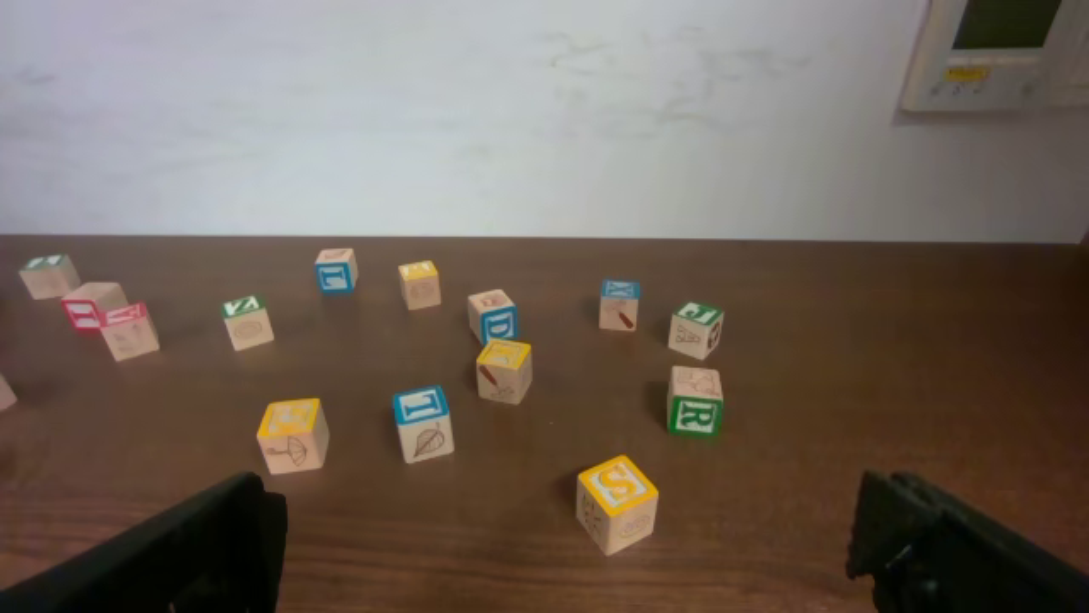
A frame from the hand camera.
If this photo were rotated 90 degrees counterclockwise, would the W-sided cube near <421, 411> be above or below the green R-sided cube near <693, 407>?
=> below
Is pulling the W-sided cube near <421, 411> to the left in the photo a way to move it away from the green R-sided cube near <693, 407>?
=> yes
